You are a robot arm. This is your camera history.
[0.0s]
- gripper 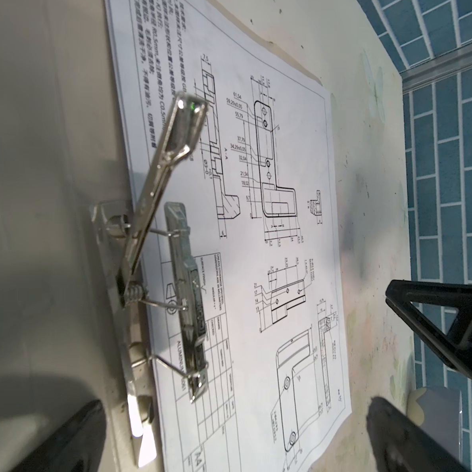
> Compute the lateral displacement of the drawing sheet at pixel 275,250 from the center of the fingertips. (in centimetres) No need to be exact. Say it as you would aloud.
three centimetres to the right
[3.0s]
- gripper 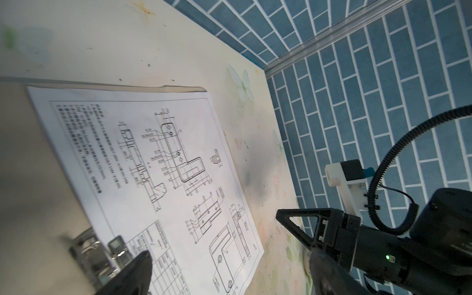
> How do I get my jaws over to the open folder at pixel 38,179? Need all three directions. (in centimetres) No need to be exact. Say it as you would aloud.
thirteen centimetres to the left, then three centimetres up, then three centimetres forward
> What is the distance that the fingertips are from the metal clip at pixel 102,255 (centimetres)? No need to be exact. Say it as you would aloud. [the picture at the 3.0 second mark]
eleven centimetres
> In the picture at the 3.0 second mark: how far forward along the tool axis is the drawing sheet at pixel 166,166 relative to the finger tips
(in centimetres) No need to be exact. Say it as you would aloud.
eleven centimetres
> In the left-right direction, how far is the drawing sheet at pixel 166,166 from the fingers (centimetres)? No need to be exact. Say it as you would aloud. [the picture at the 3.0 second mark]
seven centimetres to the left
